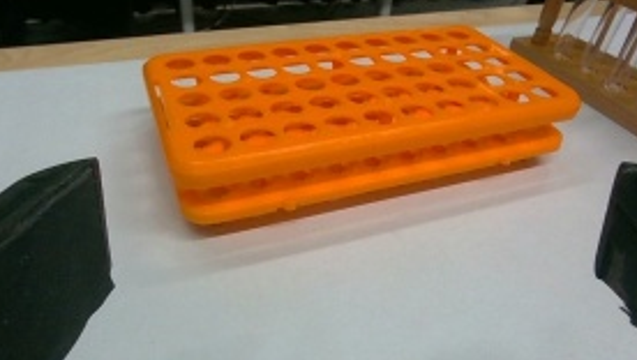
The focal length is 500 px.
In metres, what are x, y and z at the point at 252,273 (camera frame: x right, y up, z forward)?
(-0.031, -0.044, 0.239)

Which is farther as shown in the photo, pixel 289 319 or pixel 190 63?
pixel 190 63

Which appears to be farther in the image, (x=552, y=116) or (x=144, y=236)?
(x=552, y=116)

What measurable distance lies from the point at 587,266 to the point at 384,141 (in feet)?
0.40

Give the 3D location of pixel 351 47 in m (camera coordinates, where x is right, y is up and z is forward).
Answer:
(0.023, 0.092, 0.346)

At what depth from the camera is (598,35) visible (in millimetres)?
429

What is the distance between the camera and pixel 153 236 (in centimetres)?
25.3

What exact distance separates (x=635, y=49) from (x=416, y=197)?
24.0cm

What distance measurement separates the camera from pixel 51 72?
38.2cm

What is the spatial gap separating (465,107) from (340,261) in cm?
11.4

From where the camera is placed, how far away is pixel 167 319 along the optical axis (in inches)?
8.49

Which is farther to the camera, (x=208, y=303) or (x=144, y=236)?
(x=144, y=236)

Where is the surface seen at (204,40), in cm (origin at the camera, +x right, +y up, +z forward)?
(-11.6, 14.1, 49.8)

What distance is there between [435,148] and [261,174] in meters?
0.10

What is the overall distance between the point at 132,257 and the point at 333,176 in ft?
0.35

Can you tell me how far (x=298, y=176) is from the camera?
257 mm

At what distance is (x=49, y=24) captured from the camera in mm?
1810

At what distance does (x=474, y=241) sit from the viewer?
0.880 feet

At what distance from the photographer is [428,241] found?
0.27m

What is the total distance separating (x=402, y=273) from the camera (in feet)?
0.81

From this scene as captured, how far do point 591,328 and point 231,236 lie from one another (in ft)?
0.57

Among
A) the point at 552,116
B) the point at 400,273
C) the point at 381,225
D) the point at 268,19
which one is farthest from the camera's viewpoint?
the point at 268,19

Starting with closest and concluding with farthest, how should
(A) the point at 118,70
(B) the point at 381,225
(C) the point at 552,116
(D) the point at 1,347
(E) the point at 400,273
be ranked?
1. (D) the point at 1,347
2. (E) the point at 400,273
3. (B) the point at 381,225
4. (C) the point at 552,116
5. (A) the point at 118,70
